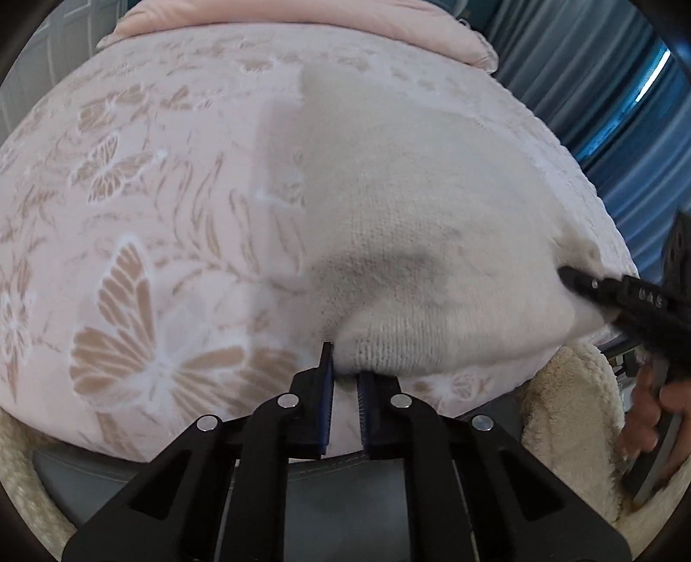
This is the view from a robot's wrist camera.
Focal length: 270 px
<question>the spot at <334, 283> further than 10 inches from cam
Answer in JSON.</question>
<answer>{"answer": false}</answer>
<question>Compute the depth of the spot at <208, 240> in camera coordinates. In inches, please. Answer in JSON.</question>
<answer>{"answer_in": 5.7}</answer>
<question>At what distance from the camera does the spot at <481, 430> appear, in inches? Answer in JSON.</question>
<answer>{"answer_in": 2.4}</answer>
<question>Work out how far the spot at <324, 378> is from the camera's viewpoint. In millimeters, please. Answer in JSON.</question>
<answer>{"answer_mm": 94}</answer>
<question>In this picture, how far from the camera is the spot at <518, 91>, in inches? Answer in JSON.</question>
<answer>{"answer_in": 45.5}</answer>
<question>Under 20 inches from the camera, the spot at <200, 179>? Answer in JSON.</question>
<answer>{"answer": true}</answer>
